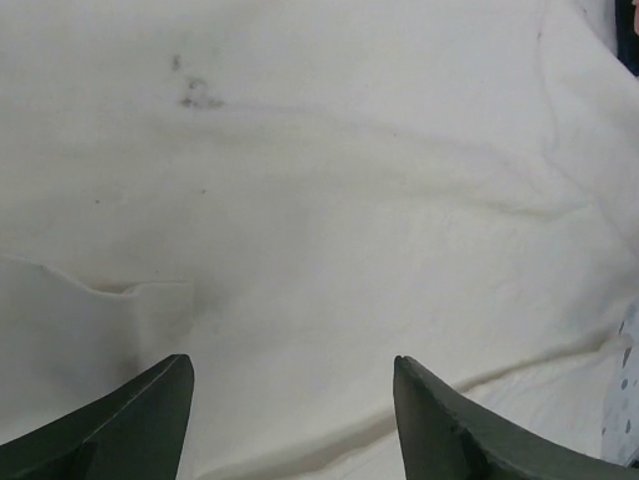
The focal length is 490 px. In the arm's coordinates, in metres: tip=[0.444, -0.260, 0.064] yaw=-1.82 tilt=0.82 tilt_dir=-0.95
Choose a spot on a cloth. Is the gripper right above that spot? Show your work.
Cloth: at (311, 152)
Spot straight below the gripper: (218, 319)
Offset right in the picture ≈ 0.043 m
Offset up in the picture ≈ 0.063 m
Picture right, in the arm's axes = (cos(yaw), sin(yaw)) = (cos(-1.82), sin(-1.82)) = (-0.247, -0.969)
Picture up, in the arm's axes = (-sin(yaw), cos(yaw)) = (0.969, -0.247)
Move = offset right × picture right + offset up × picture up = 0.043 × (-0.247, -0.969) + 0.063 × (0.969, -0.247) = (0.050, -0.057) m
New position = tip + move = (0.444, -0.260) + (0.050, -0.057) = (0.494, -0.317) m
Distance to move = √(0.050² + (-0.057)²) = 0.076 m
Lined up (within 0.02 m)? 0.076 ≥ 0.02, so no
